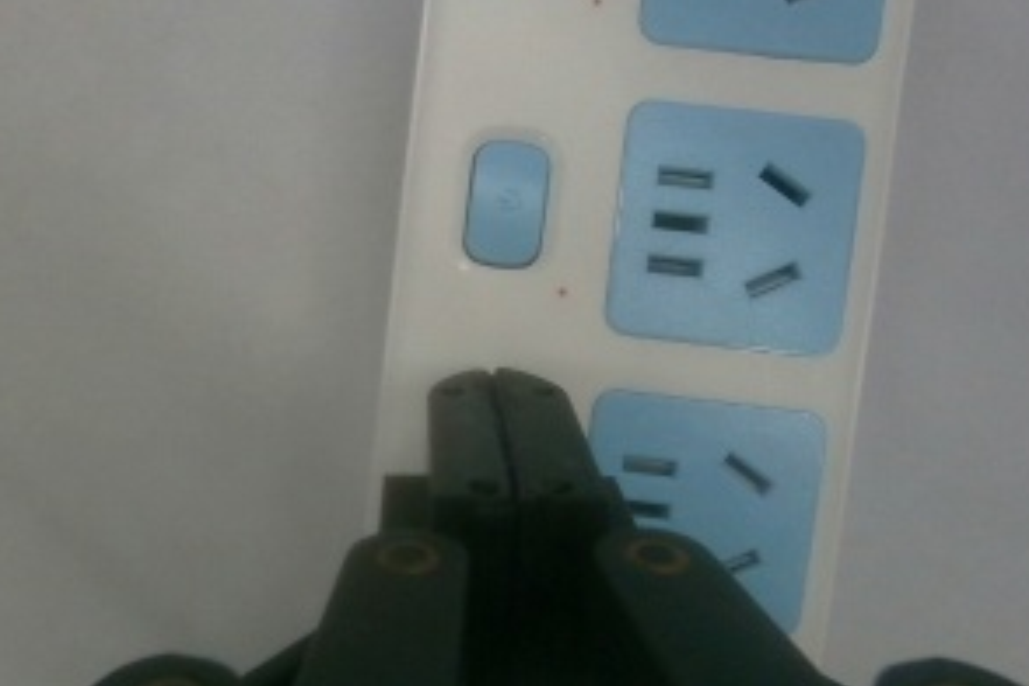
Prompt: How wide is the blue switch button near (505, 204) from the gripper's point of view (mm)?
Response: 11 mm

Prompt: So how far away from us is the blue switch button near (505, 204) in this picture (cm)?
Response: 11.2 cm

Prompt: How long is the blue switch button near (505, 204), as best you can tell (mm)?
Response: 18 mm

